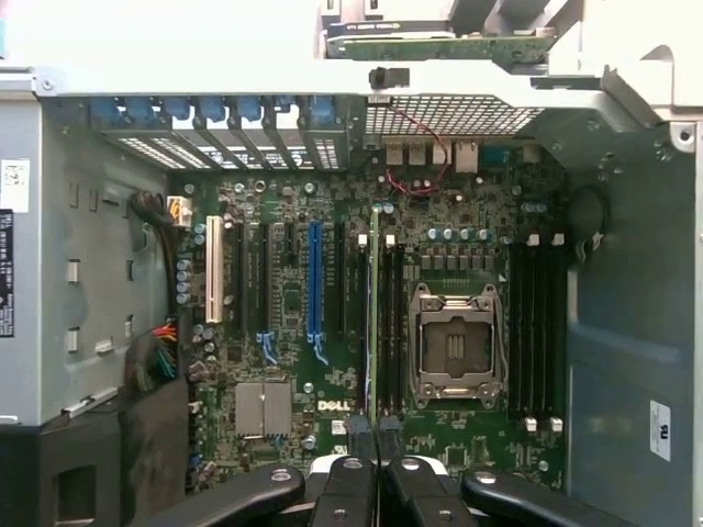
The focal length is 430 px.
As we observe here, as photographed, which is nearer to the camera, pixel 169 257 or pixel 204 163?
pixel 204 163

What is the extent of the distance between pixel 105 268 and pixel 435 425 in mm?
274

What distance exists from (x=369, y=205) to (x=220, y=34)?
20.3 cm

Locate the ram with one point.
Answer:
(375, 306)

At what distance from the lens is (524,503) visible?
0.269 ft

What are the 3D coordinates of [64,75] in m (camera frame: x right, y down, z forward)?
(-0.140, -0.095, 0.209)

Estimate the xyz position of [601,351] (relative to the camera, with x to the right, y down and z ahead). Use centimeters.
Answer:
(18.0, 6.0, 30.9)

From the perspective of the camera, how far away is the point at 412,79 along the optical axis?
0.21 metres

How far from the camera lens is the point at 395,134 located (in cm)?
32.4

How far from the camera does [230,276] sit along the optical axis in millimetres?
358

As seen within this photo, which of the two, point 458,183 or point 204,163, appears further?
point 458,183

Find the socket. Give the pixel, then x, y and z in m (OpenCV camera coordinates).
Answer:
(455,347), at (0.086, 0.065, 0.355)

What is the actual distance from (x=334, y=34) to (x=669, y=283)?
0.863ft

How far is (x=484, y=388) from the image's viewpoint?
35.3 cm

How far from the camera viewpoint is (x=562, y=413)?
355mm

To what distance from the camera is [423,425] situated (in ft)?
1.17

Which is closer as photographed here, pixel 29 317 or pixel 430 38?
pixel 29 317

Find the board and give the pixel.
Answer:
(297, 362)

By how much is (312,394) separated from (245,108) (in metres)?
0.23

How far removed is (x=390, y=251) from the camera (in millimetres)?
354
